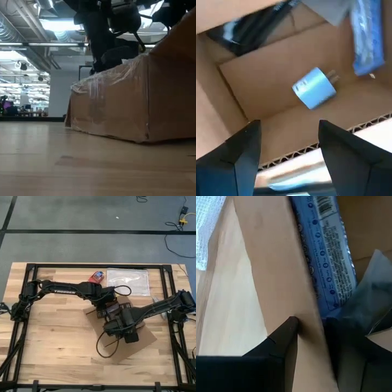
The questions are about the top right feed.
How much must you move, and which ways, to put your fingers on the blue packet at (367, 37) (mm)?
101 millimetres to the right, 49 millimetres up and 129 millimetres forward.
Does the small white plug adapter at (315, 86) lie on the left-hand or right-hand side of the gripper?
Looks like right.
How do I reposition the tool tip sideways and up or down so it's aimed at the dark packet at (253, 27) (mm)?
Move the gripper 34 millimetres to the left and 60 millimetres up.
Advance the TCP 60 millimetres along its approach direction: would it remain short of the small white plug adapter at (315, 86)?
Yes
